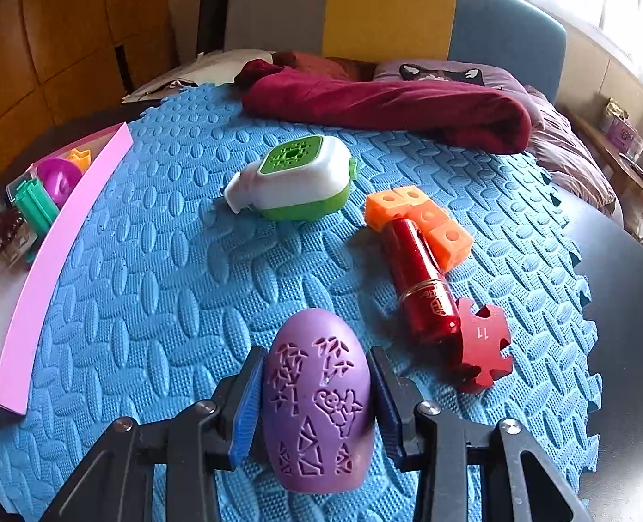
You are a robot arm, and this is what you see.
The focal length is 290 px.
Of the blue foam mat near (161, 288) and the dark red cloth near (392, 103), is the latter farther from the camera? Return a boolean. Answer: true
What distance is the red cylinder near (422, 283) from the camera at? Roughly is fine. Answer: 126 mm
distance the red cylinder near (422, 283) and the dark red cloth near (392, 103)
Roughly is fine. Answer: 204 mm
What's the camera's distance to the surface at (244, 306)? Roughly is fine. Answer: 142 mm
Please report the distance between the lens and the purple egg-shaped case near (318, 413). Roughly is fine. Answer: 85 mm
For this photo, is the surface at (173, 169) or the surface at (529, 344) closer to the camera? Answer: the surface at (529, 344)
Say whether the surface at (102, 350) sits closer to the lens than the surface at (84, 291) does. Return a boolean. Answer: true
